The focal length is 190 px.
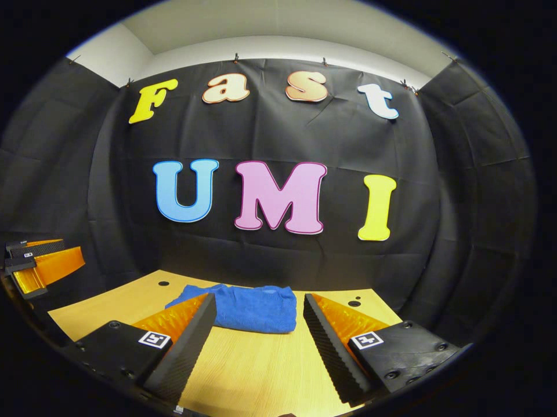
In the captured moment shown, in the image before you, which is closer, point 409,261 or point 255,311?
point 255,311

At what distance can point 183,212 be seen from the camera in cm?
74.1

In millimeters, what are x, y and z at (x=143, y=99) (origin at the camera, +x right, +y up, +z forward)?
(-730, 722, 644)

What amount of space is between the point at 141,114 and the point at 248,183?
75.7 centimetres

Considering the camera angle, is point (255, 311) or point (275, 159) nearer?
point (255, 311)

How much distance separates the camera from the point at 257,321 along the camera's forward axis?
49.1 cm

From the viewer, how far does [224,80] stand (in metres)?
0.702

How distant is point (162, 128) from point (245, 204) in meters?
0.613

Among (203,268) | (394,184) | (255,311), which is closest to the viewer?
(255,311)

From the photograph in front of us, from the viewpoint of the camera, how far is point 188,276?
0.804 metres

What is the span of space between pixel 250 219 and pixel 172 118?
68.6 cm

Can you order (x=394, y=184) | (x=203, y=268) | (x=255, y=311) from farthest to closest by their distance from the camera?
(x=203, y=268), (x=394, y=184), (x=255, y=311)

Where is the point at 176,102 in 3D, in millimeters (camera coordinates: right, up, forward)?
(-495, 626, 681)

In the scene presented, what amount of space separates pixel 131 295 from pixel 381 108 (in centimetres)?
151.4

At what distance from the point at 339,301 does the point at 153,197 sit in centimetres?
100.0

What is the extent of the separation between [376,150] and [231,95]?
2.389 feet

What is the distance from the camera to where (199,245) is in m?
0.774

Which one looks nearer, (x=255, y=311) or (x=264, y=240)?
(x=255, y=311)

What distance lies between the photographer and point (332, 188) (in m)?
0.716

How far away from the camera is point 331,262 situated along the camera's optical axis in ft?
2.448

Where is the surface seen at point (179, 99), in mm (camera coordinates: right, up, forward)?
(-477, 643, 680)

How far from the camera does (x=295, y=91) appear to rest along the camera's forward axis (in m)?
0.719

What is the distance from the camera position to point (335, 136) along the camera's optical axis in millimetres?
712
